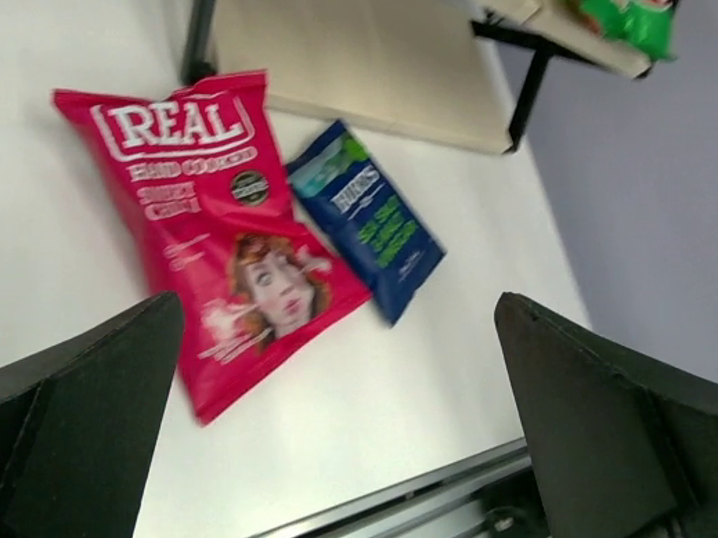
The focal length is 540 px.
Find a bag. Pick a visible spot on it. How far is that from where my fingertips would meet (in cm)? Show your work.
Where the fingertips would meet: pixel (343, 310), depth ≈ 14.9 cm
Bag: pixel (338, 183), depth ≈ 54.1 cm
Forward = object depth - fingertip depth = 54.1 - 14.9 = 39.2 cm
Right of the fingertips ≈ -1.1 cm
Down from the fingertips ≈ -7.6 cm
Total distance = √(forward² + right² + down²) = √(39.2² + (-1.1)² + (-7.6)²) = 39.9 cm
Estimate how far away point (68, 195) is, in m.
0.409
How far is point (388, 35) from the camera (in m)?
0.705
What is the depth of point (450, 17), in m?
0.825
